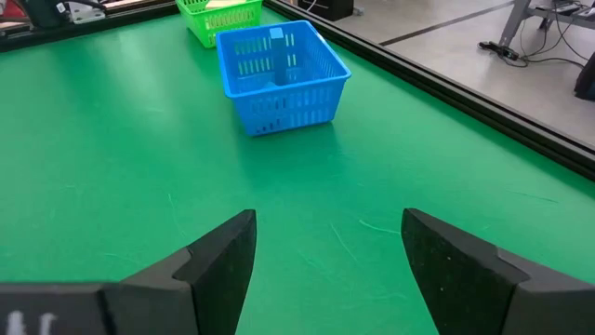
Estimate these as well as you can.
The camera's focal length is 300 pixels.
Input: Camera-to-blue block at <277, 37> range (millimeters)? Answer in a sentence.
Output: The blue block at <277, 37> sits about 320 millimeters away.
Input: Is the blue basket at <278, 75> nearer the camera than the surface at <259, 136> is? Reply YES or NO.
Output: NO
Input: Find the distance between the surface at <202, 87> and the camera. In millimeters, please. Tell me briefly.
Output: 377 millimeters.
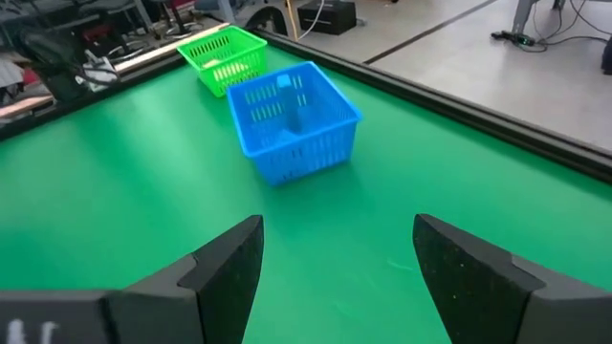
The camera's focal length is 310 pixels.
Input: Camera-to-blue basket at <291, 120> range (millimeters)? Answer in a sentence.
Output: The blue basket at <291, 120> sits about 370 millimeters away.
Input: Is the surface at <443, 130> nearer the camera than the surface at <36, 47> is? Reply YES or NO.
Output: YES
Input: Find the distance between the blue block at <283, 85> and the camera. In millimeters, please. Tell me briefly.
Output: 339 millimeters.
